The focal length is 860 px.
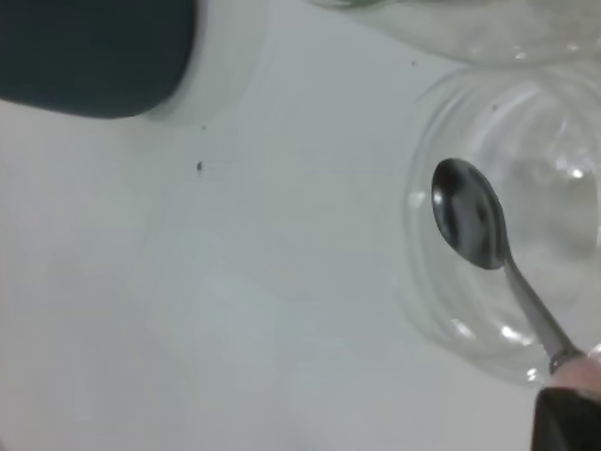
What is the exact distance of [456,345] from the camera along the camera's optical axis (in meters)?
0.26

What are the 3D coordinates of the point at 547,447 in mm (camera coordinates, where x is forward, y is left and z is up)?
(119, -33, -30)

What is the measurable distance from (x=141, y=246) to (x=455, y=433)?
0.703 ft

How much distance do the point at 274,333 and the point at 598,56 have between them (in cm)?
16.8

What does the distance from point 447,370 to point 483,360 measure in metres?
0.01

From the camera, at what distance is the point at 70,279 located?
0.50m

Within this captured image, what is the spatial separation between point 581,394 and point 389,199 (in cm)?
16.5

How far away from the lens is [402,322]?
27.9cm

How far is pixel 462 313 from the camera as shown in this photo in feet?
0.85

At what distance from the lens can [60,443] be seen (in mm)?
512

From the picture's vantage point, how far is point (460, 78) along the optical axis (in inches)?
10.12

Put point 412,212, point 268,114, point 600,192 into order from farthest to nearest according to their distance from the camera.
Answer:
point 268,114 > point 412,212 > point 600,192

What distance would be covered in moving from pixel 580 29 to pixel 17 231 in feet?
1.44

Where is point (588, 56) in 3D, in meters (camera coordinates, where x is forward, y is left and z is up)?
(0.222, -0.073, 0.043)

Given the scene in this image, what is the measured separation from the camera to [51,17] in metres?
0.34

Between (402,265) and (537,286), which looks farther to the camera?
(402,265)

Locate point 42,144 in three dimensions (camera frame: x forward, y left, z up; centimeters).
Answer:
(53.8, 16.1, 5.1)

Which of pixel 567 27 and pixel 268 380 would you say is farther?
pixel 268 380

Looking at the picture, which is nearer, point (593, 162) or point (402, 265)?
point (593, 162)

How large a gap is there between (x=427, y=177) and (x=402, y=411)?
0.08 meters

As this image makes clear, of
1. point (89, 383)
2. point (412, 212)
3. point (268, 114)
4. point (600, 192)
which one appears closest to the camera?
point (600, 192)

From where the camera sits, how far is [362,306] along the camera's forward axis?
295 millimetres

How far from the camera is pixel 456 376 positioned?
26.1 cm
